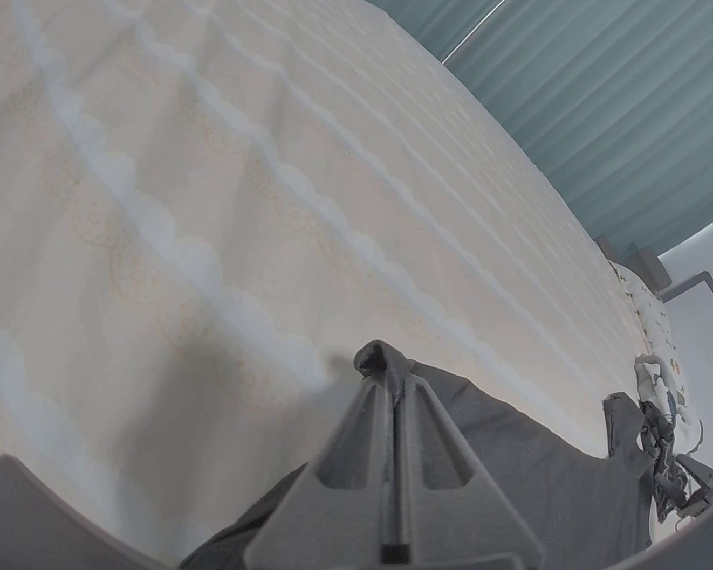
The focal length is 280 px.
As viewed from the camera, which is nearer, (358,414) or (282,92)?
(358,414)

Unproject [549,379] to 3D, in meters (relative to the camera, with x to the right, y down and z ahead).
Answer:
(0.177, 0.096, 0.224)

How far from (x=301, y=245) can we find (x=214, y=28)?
216 millimetres

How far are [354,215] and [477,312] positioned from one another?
0.385 ft

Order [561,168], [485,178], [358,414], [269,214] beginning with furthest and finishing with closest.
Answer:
1. [561,168]
2. [485,178]
3. [269,214]
4. [358,414]

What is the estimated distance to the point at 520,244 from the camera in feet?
1.066

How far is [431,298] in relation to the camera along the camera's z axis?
178 millimetres

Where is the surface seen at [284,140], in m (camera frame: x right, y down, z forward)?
(-0.048, -0.089, 0.160)

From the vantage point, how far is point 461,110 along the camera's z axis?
513mm

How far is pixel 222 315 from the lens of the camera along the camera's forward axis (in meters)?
0.105

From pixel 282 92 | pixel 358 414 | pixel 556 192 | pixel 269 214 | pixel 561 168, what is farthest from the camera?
pixel 561 168

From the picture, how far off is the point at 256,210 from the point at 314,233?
3.2 cm

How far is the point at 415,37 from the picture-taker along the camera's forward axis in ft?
3.123

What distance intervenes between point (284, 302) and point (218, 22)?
10.11 inches

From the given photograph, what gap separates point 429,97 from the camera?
40.2cm

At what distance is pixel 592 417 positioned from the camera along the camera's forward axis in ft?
0.811

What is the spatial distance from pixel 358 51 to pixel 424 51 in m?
0.603

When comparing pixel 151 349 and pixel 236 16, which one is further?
pixel 236 16

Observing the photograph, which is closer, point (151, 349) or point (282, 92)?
point (151, 349)

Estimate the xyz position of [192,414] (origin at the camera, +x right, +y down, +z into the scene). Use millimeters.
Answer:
(-55, 44, 86)

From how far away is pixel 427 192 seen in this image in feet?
0.776

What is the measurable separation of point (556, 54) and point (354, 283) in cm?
143.5

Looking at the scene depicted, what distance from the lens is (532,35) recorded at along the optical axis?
74.5cm
